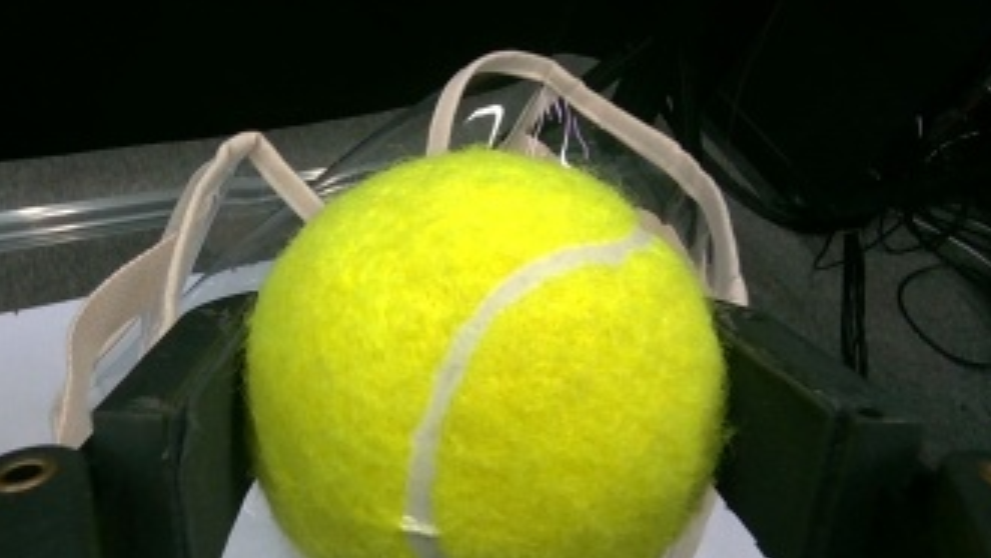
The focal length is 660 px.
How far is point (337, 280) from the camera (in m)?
0.07
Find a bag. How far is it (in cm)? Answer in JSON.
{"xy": [572, 127], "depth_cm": 33.2}
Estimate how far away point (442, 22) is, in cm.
132.8
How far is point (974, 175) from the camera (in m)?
1.50
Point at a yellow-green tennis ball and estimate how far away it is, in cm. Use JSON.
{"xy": [487, 358], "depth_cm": 6.9}
